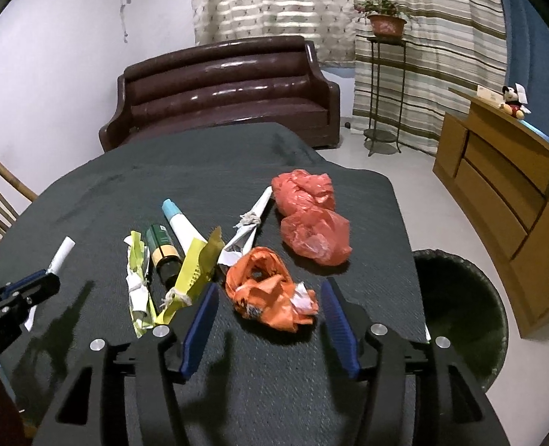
Query: distance the spot at (186, 386) and the green bottle at (163, 250)
Answer in cm.
Result: about 10 cm
Query: Say which is nearer to the lens: the green bottle at (163, 250) or the spot at (186, 386).
Result: the spot at (186, 386)
Query: camera to the orange crumpled bag at (270, 292) distance pls
Answer in cm.
Result: about 11 cm
Query: From the camera, how far is the black-lined trash bin at (457, 306)? Answer in cm.
Result: about 26 cm
Query: I need to know which of the spot at (423, 171) and the yellow wrapper at (191, 273) is farther from the camera.
Result: the spot at (423, 171)
Query: What's the z-distance of the green-white wrapper at (137, 280) from the camera? Answer in cm.
Result: about 15 cm
Query: What's the as-the-crow-flies distance from the plant stand at (377, 134) to the brown sofa at (225, 93)? Answer in cm.
Result: about 130 cm
Query: Quick one: the spot at (383, 300) or the knotted white wrapper at (247, 224), which is farther out from the camera?
Result: the knotted white wrapper at (247, 224)
